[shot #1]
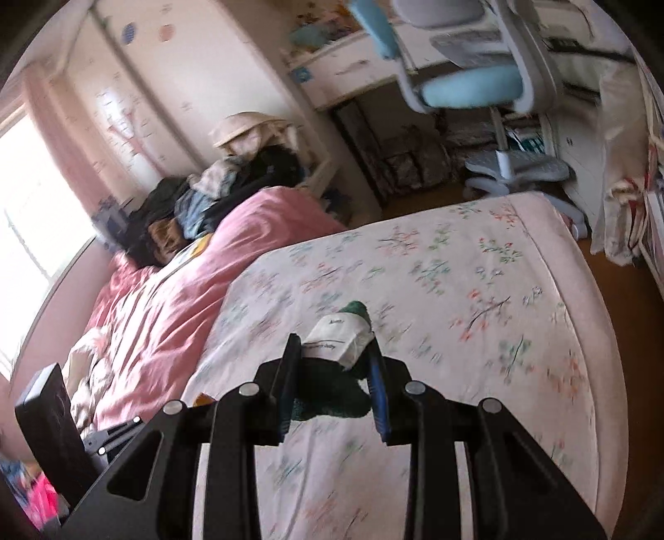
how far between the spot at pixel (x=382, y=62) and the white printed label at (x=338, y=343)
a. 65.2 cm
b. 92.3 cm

b

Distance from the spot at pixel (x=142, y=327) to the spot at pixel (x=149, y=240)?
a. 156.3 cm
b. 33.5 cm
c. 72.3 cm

c

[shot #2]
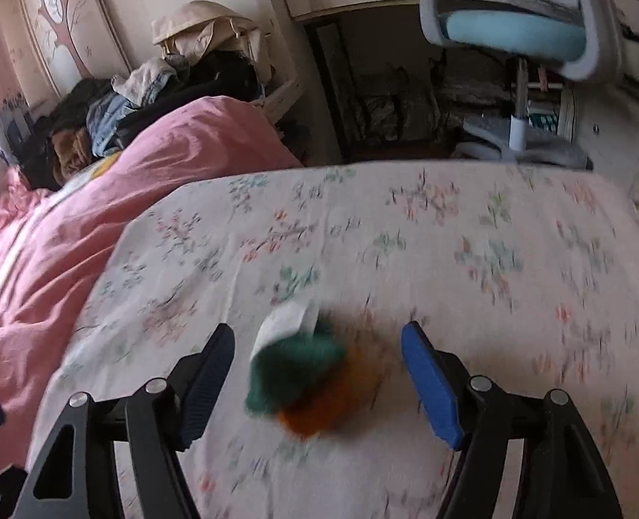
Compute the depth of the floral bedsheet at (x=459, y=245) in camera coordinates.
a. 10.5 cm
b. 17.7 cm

b

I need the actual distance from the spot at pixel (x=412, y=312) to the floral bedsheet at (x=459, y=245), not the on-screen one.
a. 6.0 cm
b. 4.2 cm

a

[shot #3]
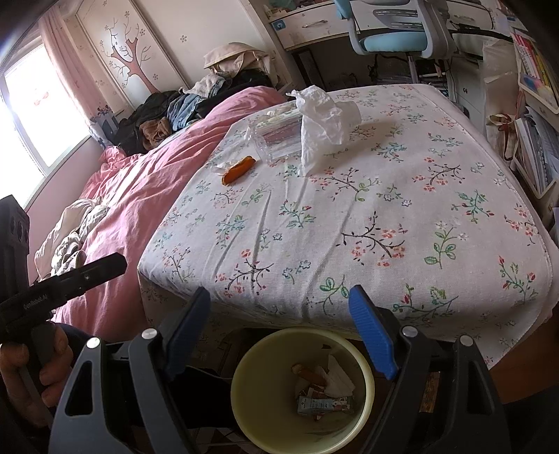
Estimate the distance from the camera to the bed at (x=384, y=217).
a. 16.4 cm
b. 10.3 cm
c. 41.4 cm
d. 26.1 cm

a

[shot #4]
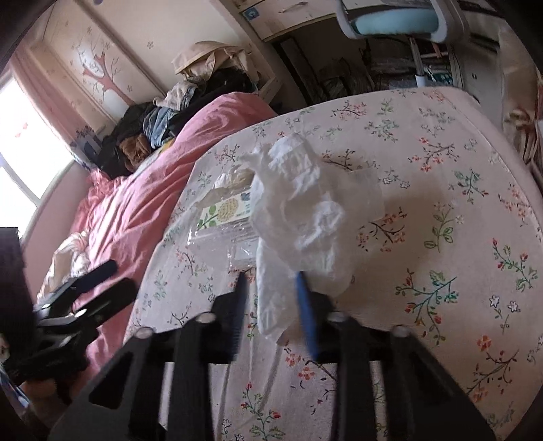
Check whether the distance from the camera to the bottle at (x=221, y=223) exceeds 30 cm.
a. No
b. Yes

a

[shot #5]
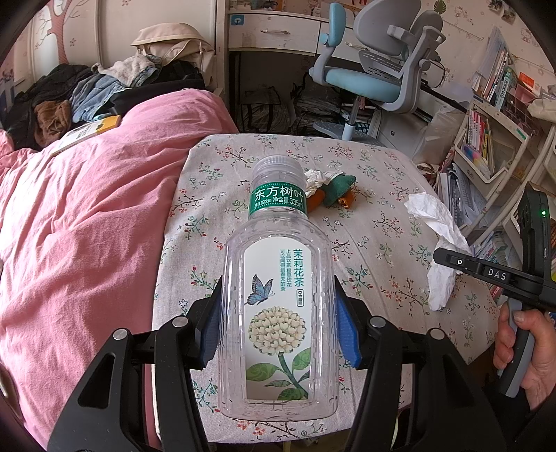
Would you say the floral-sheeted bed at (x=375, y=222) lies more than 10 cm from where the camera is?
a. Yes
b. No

a

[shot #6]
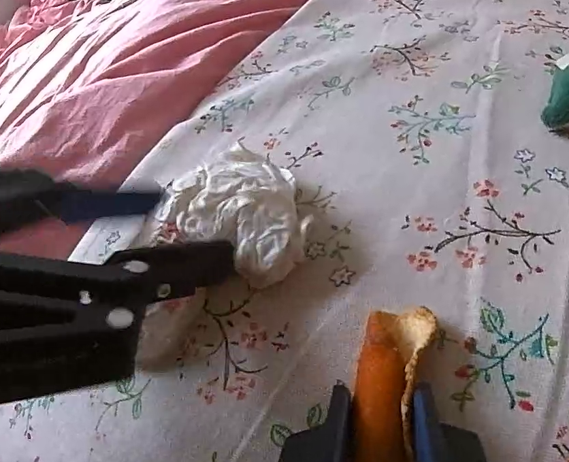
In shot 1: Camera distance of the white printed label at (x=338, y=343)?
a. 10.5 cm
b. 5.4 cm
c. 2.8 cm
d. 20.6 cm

a

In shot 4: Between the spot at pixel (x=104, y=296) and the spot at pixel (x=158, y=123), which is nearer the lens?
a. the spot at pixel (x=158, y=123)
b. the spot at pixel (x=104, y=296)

b

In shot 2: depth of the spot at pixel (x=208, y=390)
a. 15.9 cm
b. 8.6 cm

b

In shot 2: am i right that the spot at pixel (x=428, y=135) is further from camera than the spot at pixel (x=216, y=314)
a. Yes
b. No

a

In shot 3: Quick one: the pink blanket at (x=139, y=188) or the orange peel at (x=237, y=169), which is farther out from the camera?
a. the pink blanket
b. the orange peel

a

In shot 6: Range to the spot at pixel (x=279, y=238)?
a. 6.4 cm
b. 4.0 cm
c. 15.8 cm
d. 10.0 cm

c

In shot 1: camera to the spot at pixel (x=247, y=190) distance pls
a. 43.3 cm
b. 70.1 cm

b

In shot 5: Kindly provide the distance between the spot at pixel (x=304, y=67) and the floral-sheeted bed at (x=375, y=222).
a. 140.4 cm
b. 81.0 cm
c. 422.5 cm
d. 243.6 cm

a

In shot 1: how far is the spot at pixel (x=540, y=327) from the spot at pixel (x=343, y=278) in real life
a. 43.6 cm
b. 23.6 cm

b

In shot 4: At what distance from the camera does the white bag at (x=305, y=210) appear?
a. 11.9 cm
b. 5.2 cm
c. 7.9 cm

a

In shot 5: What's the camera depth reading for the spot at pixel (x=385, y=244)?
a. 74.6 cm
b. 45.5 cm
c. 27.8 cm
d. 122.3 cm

c

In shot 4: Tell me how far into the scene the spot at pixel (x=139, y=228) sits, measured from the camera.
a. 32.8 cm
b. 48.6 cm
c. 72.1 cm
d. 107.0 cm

a

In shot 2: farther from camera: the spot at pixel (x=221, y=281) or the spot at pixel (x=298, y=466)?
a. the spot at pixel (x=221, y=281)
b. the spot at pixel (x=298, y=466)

a

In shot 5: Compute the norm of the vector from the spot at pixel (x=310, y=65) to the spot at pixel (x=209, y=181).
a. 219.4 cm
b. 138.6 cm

b

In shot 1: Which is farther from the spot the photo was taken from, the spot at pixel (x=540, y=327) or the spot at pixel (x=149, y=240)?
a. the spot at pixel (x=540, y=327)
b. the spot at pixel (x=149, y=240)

b

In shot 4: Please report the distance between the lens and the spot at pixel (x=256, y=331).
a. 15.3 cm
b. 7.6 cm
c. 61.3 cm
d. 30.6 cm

a

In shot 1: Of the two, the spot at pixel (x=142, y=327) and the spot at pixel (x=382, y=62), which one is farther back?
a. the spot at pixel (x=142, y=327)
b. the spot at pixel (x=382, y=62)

b

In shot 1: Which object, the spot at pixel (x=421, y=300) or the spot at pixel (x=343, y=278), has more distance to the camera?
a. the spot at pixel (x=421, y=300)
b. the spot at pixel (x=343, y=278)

b

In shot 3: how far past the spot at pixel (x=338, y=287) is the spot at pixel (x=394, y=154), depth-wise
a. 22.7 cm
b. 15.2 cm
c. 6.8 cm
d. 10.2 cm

c

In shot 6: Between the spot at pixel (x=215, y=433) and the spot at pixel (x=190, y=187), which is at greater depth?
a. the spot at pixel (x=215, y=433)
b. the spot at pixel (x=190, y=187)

b

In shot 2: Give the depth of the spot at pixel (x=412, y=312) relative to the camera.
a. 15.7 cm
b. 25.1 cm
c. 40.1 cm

a

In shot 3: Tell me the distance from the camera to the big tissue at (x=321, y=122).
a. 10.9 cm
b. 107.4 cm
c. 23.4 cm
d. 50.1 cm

c

